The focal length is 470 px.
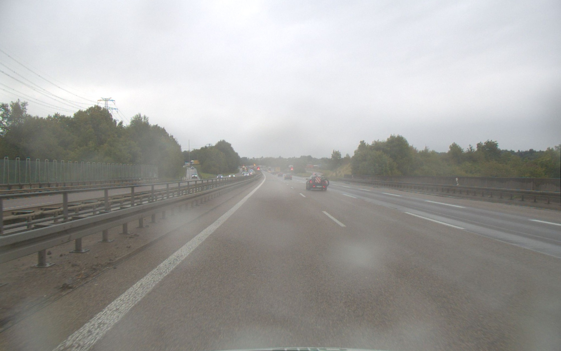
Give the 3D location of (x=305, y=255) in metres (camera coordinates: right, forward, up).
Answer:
(0.40, 9.20, -1.54)

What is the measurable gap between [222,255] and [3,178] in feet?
137

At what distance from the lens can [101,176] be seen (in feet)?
226

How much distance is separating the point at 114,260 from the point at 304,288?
3.63m

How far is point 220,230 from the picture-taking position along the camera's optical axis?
13.6 metres

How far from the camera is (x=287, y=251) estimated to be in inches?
380

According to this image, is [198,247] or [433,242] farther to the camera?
[433,242]

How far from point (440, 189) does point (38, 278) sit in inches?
1647

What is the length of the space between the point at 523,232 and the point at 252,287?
1042 centimetres

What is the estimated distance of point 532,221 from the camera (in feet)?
56.2

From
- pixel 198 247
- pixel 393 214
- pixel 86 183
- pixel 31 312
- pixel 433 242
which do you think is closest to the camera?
pixel 31 312

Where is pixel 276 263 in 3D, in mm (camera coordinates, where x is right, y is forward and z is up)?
(-148, 8369, -1537)

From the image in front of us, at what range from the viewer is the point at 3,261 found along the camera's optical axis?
18.1 feet

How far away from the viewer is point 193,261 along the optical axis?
847 centimetres

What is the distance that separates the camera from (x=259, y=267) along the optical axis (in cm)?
803

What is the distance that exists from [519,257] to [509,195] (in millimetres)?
24332

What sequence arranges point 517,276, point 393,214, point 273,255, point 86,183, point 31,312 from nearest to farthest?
1. point 31,312
2. point 517,276
3. point 273,255
4. point 393,214
5. point 86,183

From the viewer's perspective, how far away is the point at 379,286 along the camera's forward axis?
663 cm

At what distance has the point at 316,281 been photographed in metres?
7.07

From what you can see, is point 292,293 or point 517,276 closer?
point 292,293

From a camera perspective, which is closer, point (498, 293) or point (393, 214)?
point (498, 293)

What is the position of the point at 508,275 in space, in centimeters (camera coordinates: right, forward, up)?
(360, 762, -159)

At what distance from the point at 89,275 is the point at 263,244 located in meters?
4.39
